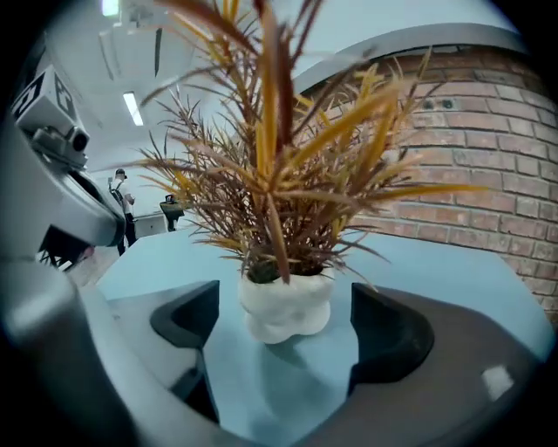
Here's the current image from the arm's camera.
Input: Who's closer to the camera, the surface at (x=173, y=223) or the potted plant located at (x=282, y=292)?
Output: the potted plant located at (x=282, y=292)
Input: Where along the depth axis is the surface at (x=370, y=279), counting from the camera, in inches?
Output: 7.4 in
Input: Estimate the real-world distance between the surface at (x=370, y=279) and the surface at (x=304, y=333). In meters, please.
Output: 0.154 m
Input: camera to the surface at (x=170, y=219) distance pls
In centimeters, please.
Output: 203.4 cm
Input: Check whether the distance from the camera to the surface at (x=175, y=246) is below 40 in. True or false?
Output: true
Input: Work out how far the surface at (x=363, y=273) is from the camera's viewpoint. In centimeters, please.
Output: 20.8 cm
